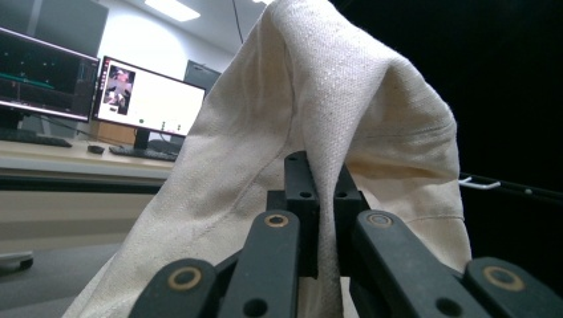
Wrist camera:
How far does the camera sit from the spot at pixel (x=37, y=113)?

145.5cm

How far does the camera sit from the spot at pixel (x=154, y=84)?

179.8cm

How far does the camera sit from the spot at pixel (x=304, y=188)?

8.8cm

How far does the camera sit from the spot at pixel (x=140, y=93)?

175.3cm

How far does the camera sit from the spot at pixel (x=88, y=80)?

156.6cm

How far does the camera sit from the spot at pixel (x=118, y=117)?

169.6cm

